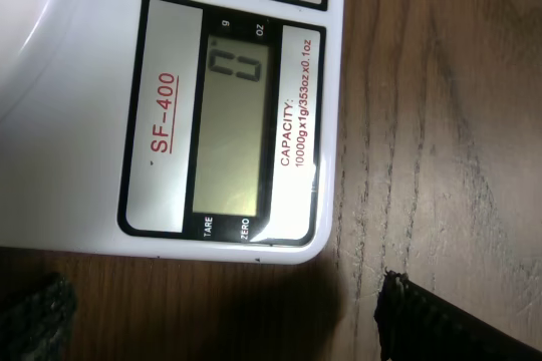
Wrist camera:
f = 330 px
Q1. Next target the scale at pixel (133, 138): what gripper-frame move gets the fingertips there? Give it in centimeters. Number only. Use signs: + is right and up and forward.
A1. -2.5, 4.3, 1.5

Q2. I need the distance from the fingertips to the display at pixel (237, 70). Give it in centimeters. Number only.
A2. 6.7

